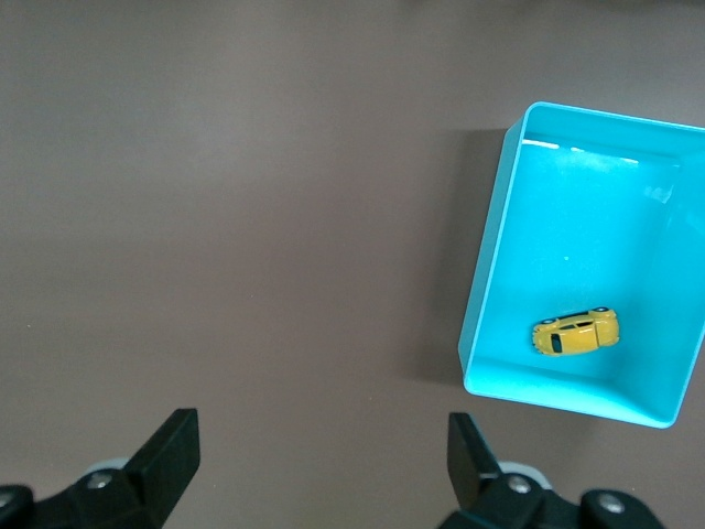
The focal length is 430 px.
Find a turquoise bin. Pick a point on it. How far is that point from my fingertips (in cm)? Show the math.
Where the fingertips would meet: at (327, 421), depth ≈ 16.4 cm
Turquoise bin: at (596, 225), depth ≈ 54.4 cm
Ahead = object depth - fingertip depth = 54.4 - 16.4 = 38.0 cm
Right of the fingertips ≈ 32.1 cm
Down from the fingertips ≈ -11.2 cm
Straight-line distance = sqrt(ahead^2 + right^2 + down^2) = sqrt(38.0^2 + 32.1^2 + (-11.2)^2) = 51.0 cm
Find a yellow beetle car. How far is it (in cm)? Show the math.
Location: (578, 333)
Opposite edges: (533, 343), (618, 324)
Size in pixels = sqrt((618 - 533)^2 + (343 - 324)^2) = 87 px
True size ≈ 10.5 cm
Depth = focal length * true size / size in pixels = 430 * 10.5 / 87 = 51.9 cm
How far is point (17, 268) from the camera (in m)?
0.60
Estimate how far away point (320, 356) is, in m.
0.59
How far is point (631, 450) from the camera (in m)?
0.59
